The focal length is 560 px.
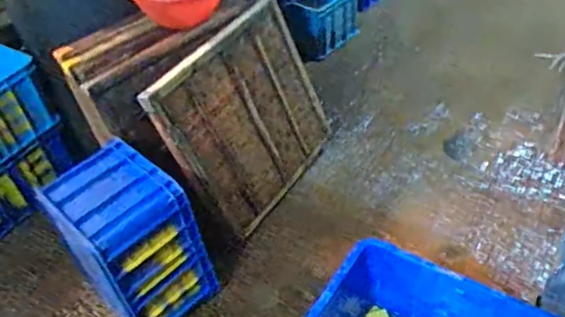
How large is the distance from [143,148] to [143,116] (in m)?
0.097

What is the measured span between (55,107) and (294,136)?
0.877 meters

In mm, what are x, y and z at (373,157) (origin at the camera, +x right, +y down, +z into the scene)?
(343, -5, 2113)

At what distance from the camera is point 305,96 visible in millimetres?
2047

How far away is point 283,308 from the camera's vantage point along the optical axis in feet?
5.637

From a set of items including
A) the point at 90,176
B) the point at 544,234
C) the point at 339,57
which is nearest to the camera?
the point at 90,176

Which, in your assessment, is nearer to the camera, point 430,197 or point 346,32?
point 430,197

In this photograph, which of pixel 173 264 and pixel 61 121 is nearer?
pixel 173 264

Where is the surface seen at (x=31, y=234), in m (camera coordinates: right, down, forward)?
(-0.834, 0.253, 1.906)

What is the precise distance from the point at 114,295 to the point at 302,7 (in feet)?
4.962

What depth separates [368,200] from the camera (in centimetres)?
194.4

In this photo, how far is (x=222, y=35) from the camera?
1741 mm

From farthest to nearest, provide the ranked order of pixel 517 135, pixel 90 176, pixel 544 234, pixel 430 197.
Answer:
pixel 517 135 → pixel 430 197 → pixel 544 234 → pixel 90 176

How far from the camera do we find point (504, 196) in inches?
76.16

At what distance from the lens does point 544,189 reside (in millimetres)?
1929

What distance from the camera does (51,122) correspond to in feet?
6.856

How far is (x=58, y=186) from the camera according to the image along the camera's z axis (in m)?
1.572

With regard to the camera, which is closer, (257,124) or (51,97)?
(257,124)

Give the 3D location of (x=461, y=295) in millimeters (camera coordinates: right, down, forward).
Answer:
(380, 292, 1191)

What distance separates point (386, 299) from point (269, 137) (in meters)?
0.759

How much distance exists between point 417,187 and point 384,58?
830 mm

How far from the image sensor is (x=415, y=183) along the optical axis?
6.605ft

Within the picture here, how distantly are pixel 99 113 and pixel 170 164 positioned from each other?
307 millimetres
